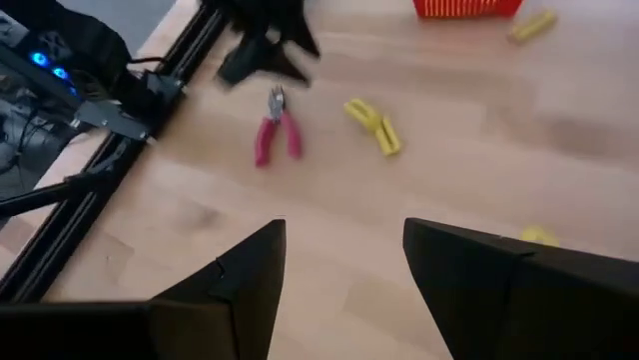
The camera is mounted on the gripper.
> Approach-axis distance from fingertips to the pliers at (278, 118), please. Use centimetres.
37.1
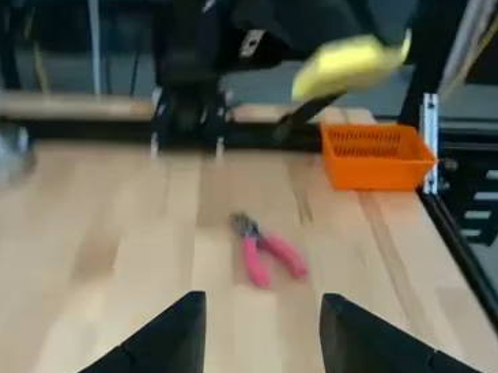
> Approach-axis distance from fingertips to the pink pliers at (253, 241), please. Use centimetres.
41.8
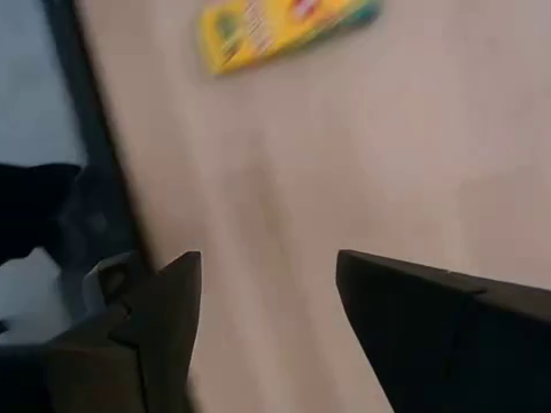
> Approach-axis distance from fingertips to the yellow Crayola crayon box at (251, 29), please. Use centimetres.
14.0
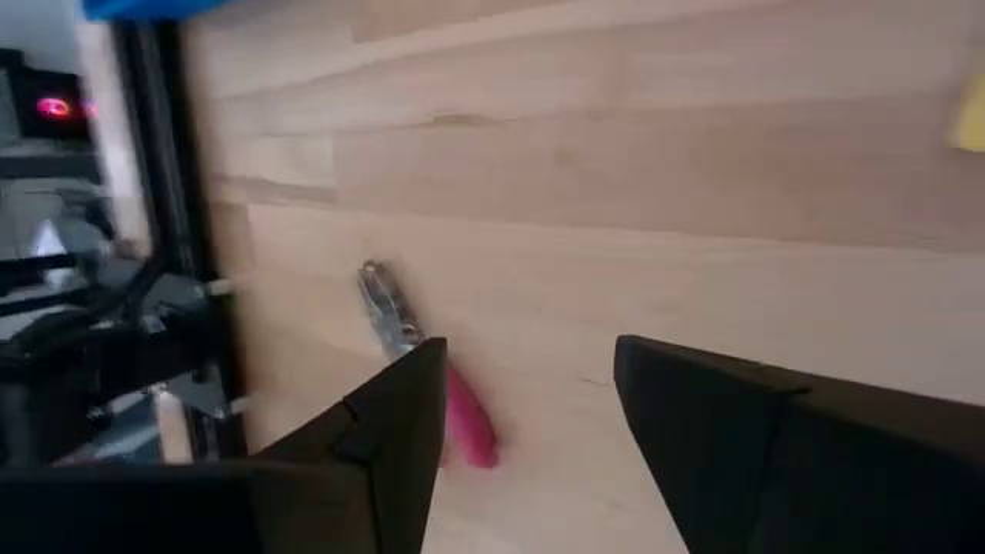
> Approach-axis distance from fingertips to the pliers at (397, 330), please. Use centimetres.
16.6
